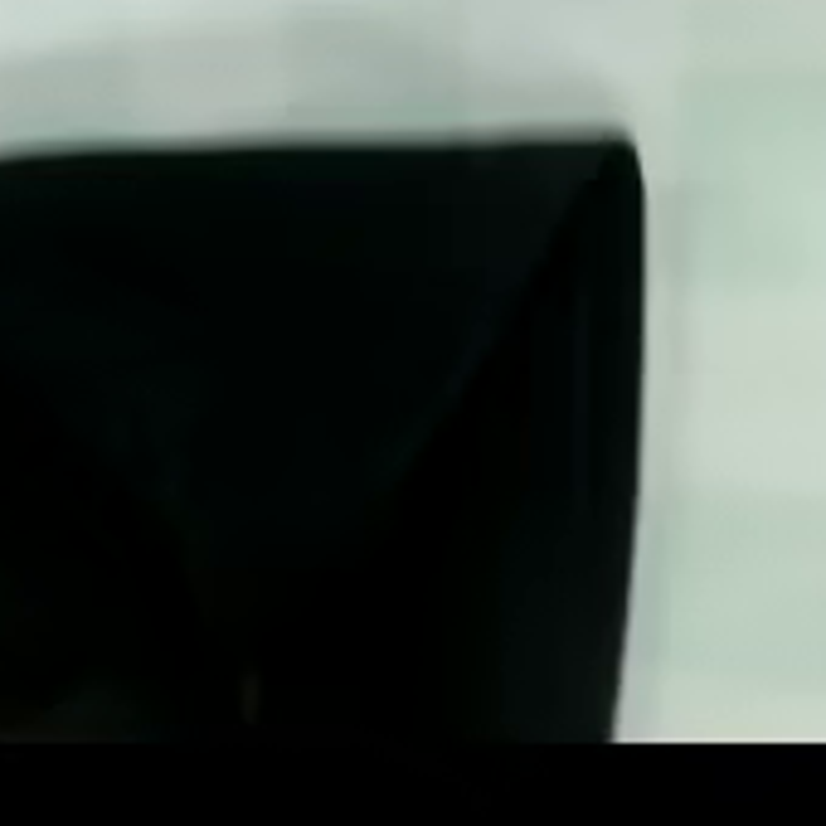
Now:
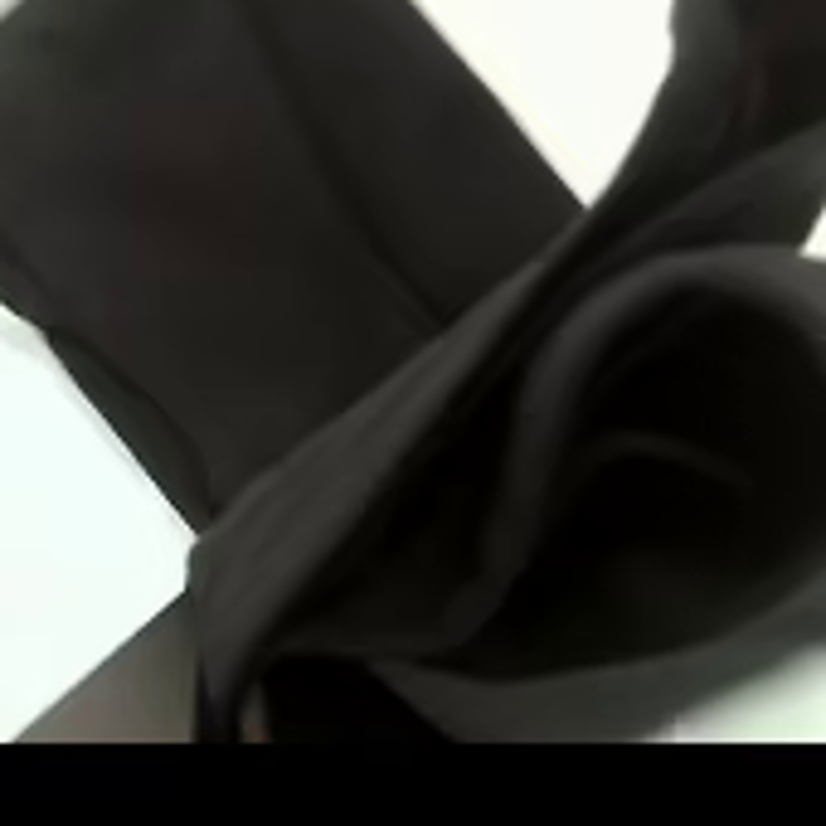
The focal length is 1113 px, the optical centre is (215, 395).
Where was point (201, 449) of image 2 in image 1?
out of view
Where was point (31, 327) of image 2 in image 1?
out of view
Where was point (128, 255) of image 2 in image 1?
out of view
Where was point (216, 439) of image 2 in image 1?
out of view
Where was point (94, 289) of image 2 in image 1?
out of view
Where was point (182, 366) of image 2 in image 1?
out of view
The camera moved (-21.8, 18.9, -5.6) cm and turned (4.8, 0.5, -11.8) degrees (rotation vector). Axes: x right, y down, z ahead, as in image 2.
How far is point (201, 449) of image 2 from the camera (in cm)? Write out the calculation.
In image 1: out of view, so can't triangulate
Depth ≈ 48.3 cm
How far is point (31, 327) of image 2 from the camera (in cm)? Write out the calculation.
In image 1: out of view, so can't triangulate
Depth ≈ 52.8 cm
